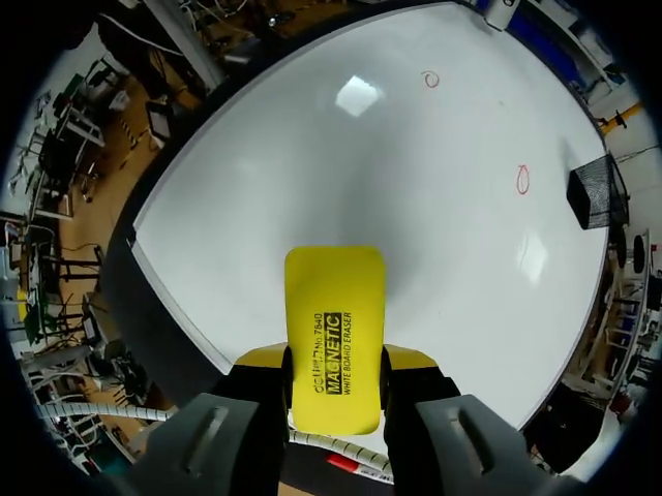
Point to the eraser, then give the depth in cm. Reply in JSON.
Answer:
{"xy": [333, 335], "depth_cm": 8.9}

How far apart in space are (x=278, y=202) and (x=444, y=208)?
0.462 ft

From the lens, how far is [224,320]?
0.557 ft

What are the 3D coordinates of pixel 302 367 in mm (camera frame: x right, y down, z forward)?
(-15, 51, 87)

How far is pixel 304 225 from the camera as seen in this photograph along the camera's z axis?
0.564 ft

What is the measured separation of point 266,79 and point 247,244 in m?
0.194

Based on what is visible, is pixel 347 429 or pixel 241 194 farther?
pixel 241 194

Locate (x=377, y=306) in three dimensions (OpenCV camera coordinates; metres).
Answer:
(0.018, 0.023, 0.091)

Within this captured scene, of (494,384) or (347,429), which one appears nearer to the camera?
(347,429)

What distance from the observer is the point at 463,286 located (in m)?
0.165

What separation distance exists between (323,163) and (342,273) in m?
0.117

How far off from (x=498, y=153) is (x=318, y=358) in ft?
0.830

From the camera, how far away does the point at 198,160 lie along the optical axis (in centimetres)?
17.9

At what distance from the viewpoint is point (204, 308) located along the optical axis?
17.1 centimetres

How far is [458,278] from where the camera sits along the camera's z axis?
166mm

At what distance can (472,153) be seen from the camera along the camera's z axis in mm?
171

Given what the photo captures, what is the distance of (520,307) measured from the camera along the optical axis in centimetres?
16.2
